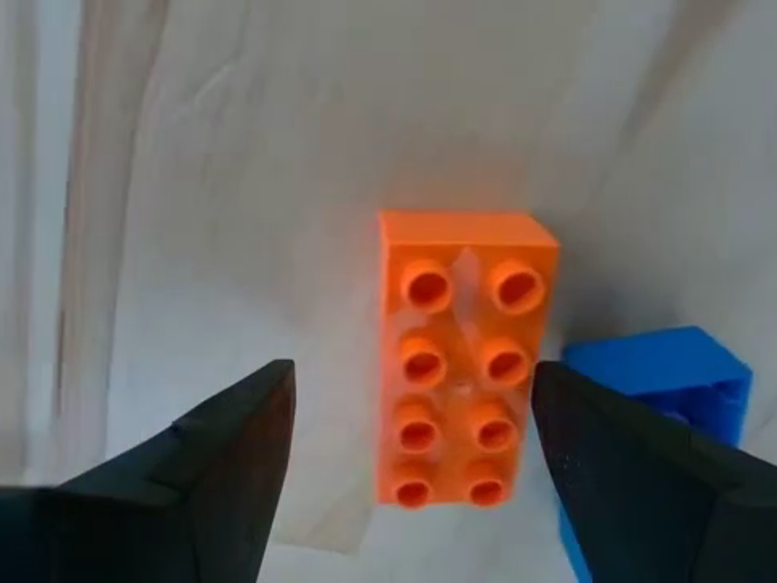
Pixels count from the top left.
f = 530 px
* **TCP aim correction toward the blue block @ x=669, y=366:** right 54 mm, up 2 mm
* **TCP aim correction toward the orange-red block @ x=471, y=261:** right 7 mm, up 29 mm
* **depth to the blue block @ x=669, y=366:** 113 mm
